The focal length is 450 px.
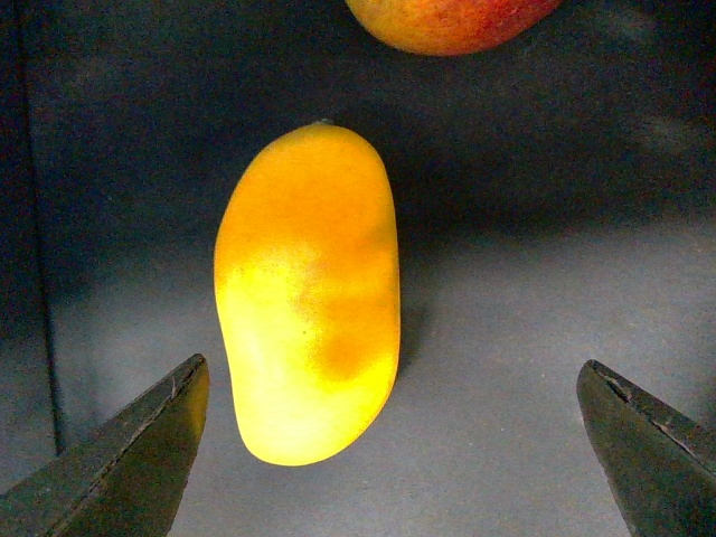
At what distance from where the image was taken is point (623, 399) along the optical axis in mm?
84

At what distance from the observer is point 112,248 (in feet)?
0.67

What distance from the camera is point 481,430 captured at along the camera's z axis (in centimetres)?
16.5

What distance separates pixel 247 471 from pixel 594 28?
214 mm

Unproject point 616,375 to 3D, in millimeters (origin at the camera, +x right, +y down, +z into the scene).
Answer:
(53, 21, 90)

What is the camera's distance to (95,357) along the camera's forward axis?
20.4 cm

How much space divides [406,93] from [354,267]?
0.08m

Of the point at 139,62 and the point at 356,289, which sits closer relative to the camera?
the point at 356,289

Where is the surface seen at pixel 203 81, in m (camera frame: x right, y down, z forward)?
(-0.068, -0.084, 0.193)

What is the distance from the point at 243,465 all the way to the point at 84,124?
0.572 feet

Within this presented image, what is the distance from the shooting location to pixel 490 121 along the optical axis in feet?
0.53

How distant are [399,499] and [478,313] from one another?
0.08 m

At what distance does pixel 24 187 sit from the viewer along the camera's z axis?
214 mm

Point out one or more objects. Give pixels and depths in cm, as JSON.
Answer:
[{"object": "red-blushed fruit", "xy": [448, 20], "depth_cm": 12.9}, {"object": "grey desk", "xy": [526, 337], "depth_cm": 16.2}, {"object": "mango", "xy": [308, 295], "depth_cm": 12.3}]

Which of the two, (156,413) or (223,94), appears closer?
(156,413)

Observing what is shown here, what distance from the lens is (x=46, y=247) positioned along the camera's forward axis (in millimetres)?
213

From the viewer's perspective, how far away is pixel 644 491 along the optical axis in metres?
0.08

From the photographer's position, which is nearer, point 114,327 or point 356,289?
point 356,289
